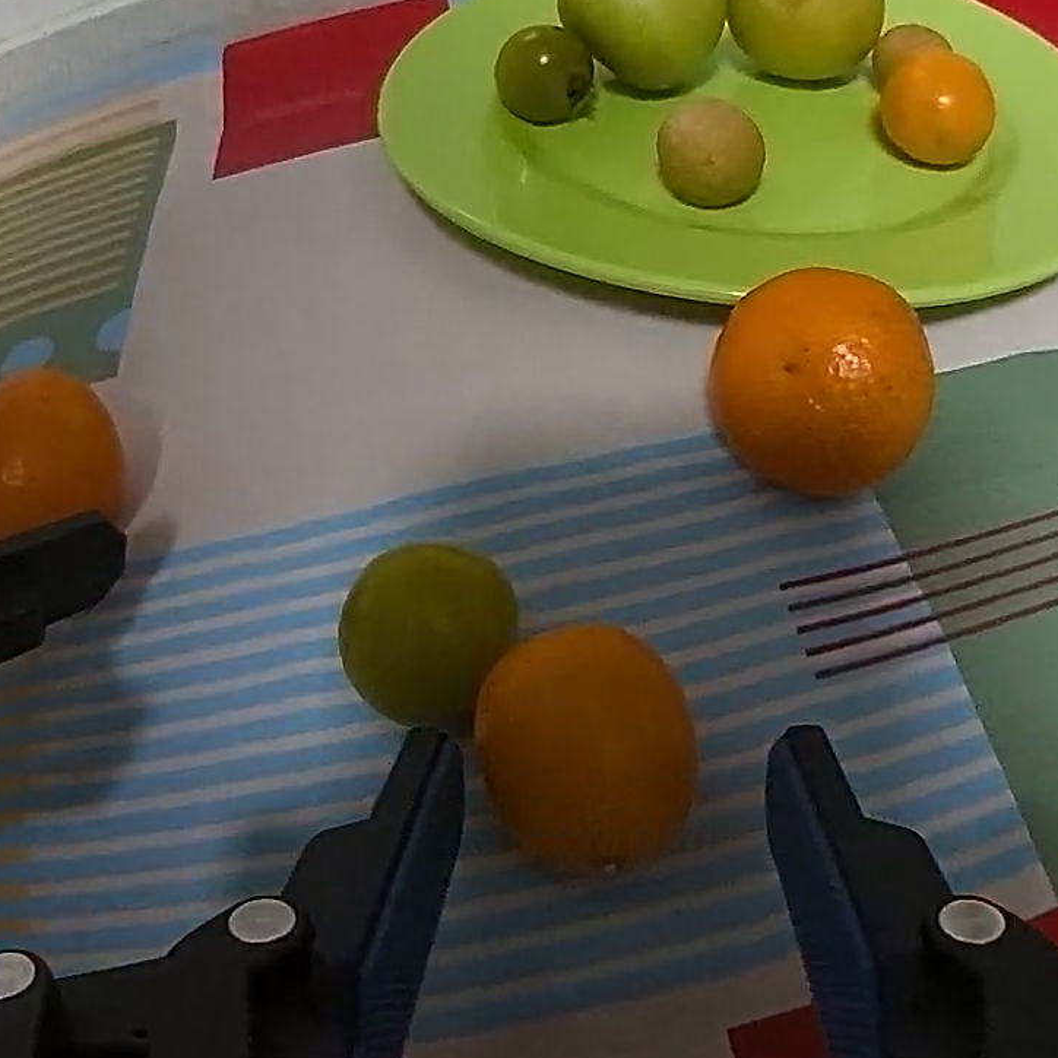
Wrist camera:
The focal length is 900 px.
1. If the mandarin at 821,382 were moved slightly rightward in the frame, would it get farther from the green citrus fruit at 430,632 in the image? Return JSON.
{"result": "yes"}
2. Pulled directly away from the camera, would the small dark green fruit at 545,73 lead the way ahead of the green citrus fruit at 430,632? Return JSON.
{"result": "yes"}
